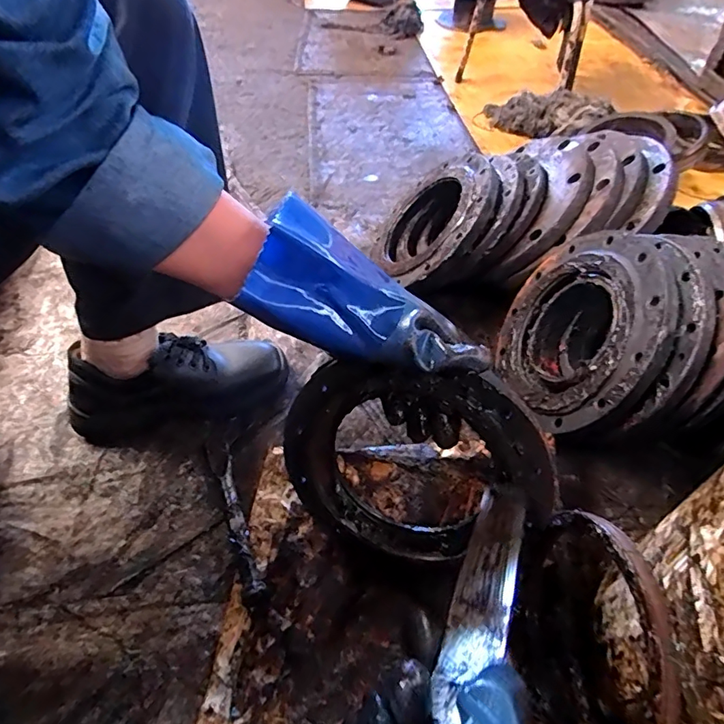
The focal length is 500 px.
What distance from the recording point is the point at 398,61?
57.17 inches

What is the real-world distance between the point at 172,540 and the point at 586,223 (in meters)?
0.619

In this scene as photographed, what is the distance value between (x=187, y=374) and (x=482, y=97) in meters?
1.059

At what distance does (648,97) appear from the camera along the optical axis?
4.423ft

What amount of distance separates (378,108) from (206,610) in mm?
1175

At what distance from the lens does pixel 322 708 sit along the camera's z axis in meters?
0.415

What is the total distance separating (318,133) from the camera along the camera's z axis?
114.3 centimetres

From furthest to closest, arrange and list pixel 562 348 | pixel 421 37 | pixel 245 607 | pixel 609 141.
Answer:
pixel 421 37 > pixel 609 141 > pixel 562 348 > pixel 245 607

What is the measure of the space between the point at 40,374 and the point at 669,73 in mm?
1621

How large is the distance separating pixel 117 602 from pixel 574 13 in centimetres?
134.4

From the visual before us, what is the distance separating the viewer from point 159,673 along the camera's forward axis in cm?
44.8

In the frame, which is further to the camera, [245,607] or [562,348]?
[562,348]

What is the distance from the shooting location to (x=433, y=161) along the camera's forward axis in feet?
3.425

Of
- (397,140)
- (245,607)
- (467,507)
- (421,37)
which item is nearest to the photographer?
(245,607)

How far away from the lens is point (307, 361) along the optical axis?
687 millimetres

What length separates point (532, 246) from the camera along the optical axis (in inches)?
25.43

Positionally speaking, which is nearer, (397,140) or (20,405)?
(20,405)

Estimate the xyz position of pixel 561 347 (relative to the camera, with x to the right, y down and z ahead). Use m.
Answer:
(0.249, -0.018, 0.620)

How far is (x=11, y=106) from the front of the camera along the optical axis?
0.235 m

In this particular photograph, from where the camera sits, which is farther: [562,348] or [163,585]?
[562,348]

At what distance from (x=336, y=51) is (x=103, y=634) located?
5.158ft

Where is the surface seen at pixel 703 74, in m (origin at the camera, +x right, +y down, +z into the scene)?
(0.850, -0.715, 1.237)

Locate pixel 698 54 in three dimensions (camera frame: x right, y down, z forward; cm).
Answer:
(91.5, -83.7, 135.1)
